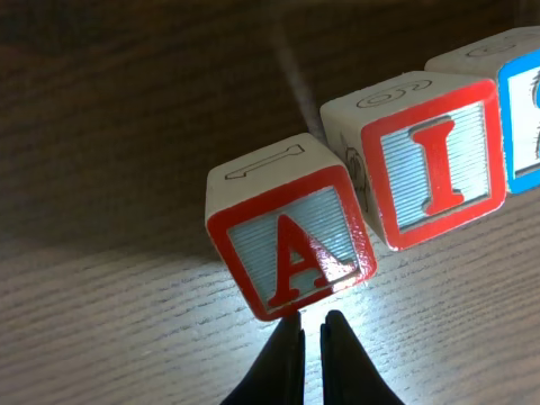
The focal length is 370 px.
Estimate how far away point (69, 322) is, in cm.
10.1
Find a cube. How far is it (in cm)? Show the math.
Location: (282, 215)
Endpoints: (219, 254), (356, 197)
Size in pixels = √((356 - 219)² + (254 - 197)²) = 148 px
Actual size ≈ 2.9 cm
Distance from the camera = focal length · actual size / size in pixels = 370 · 2.9 / 148 = 7.2 cm
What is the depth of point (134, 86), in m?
0.08
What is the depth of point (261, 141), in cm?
9.5
